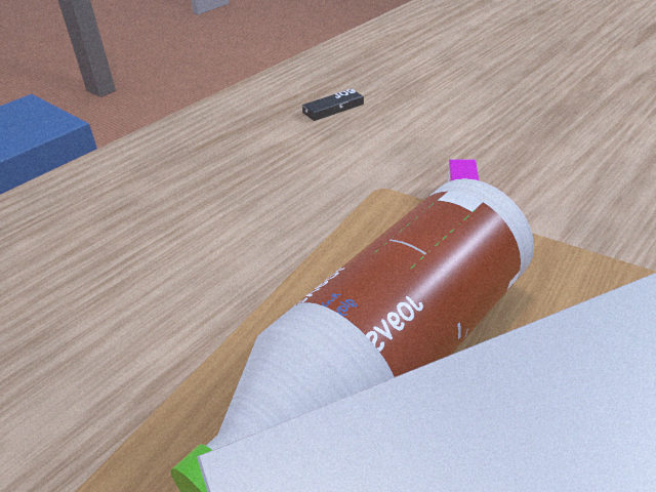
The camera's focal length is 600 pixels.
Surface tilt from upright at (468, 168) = 90 deg
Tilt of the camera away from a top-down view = 51 deg
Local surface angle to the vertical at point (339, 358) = 65 deg
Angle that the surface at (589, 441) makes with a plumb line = 90 deg
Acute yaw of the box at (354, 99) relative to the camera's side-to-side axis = 33 deg
